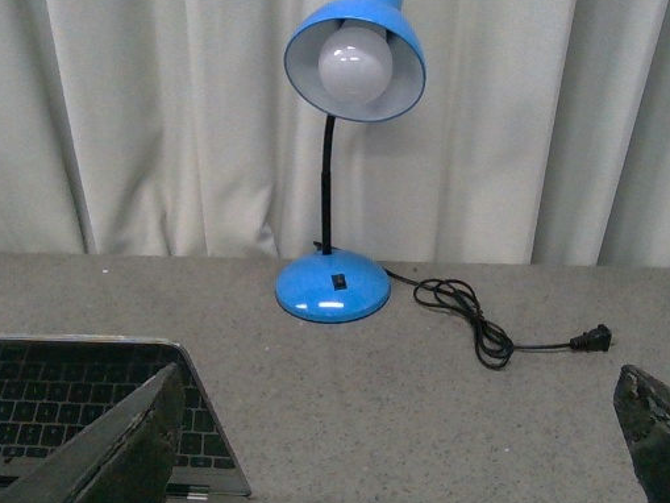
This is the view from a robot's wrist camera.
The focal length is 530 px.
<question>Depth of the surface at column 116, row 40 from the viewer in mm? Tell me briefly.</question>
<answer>Looks like 594mm.</answer>
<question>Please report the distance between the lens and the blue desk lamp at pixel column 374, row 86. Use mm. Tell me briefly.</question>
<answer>Maybe 430mm.</answer>
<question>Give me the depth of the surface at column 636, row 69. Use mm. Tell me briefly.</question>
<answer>Depth: 569mm.</answer>
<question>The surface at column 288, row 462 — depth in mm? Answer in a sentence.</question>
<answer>Its depth is about 426mm.</answer>
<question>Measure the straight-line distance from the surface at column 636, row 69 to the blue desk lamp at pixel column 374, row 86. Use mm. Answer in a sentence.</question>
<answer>It comes to 336mm.</answer>
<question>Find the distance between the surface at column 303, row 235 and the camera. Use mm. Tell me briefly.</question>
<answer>Around 697mm.</answer>
